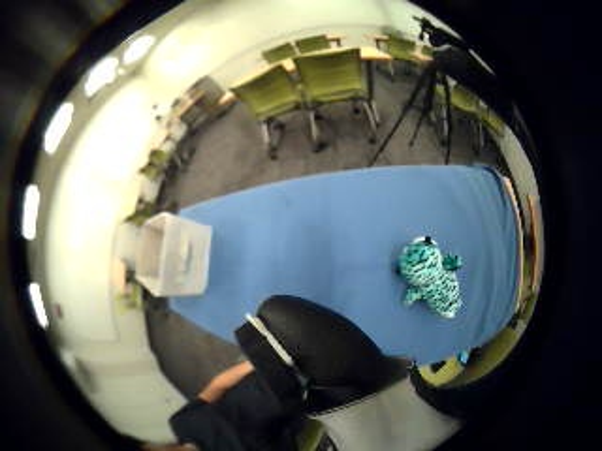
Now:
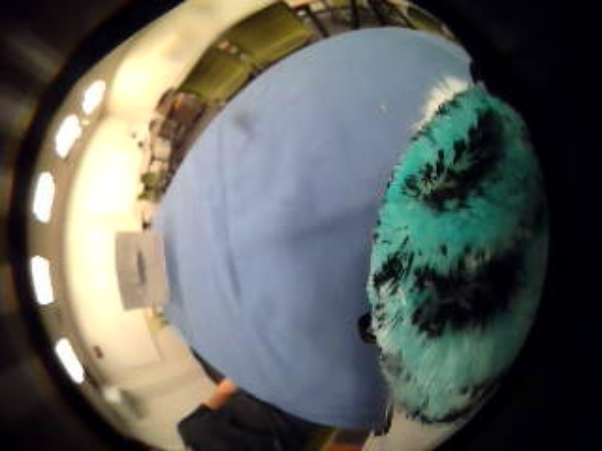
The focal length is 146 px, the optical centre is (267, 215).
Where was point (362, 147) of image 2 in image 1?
[396, 230]
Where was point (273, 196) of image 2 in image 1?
[360, 236]
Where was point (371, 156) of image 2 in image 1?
[398, 234]
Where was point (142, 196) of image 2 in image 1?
[143, 170]
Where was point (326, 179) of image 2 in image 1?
[382, 237]
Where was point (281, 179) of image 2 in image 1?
[364, 230]
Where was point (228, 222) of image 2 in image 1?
[328, 241]
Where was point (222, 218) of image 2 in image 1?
[323, 238]
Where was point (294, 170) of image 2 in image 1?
[371, 229]
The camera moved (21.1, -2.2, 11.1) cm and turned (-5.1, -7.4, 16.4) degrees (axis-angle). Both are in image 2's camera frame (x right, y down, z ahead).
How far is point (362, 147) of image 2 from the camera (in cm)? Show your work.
In image 1: (396, 230)
Lens distortion: too large to triangulate
Depth ~ 7.7 cm
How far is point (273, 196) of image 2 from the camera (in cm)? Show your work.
In image 1: (360, 236)
Lens distortion: too large to triangulate
Depth ~ 12.2 cm
